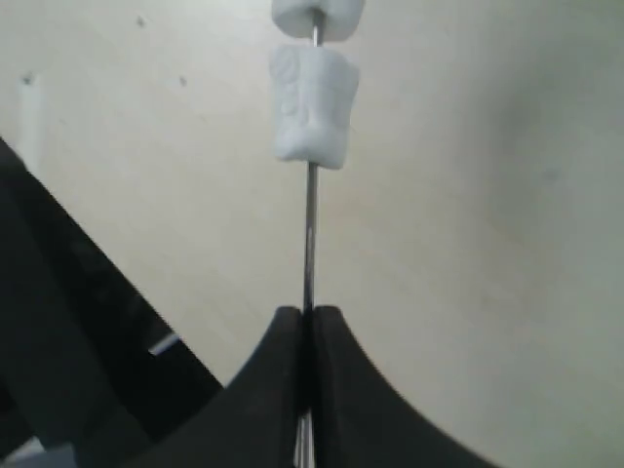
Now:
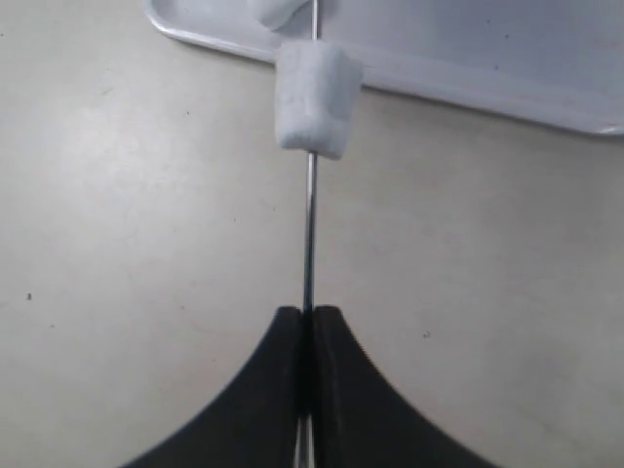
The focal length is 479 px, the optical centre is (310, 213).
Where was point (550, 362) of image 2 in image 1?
out of view
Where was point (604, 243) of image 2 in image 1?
out of view
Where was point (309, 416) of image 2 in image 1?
on the gripper
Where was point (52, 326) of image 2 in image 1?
[200, 118]
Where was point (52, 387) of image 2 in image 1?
[193, 181]
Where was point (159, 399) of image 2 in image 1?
[302, 222]
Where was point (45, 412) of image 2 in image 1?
[184, 205]
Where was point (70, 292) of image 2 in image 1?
[224, 84]
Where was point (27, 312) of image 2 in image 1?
[177, 97]
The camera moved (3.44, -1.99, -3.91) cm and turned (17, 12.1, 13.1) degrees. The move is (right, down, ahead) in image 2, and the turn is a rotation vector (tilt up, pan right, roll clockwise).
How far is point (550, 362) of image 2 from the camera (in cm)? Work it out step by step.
Same point in image 1: out of view, so can't triangulate
Depth ≈ 18.6 cm
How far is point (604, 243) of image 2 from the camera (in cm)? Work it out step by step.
Same point in image 1: out of view, so can't triangulate
Depth ≈ 18.6 cm
